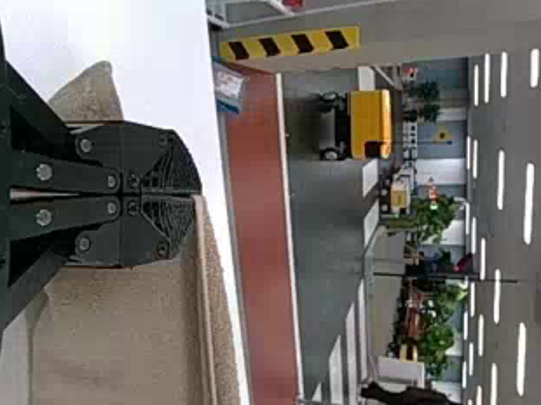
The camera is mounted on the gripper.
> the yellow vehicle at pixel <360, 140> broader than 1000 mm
no
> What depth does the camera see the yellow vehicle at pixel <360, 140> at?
401.1 cm
